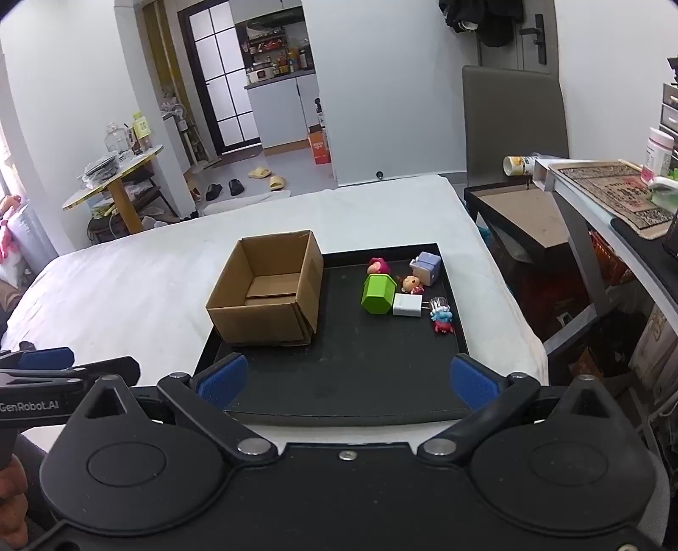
What is the Euclidean distance between the surface at (245,63) and the surface at (221,281)? Tell me briefly.

roughly 9.8 feet

In this picture, how far from the camera is the surface at (221,281)? Tell me briefly.

The depth is 1.6 feet.

Report the point-to-point distance between the surface at (315,381) and the surface at (284,297). Tell me briefly.

Looks like 0.6 feet.

Of the surface at (188,109) and the surface at (315,381), which one is farther from the camera? Tell me briefly.

Farther: the surface at (188,109)

depth of the surface at (245,63)
Tell me briefly.

Approximately 7.9 feet.

Distance between the surface at (188,109) and the surface at (249,69) please
Tell me briefly.

Around 2.9 feet, point to point.

Check whether the surface at (249,69) lies at a greater depth than the surface at (192,125). Answer yes or no.

no

Give me the range from the camera to the surface at (284,297). Tell me briefly.

Approximately 1.8 feet.

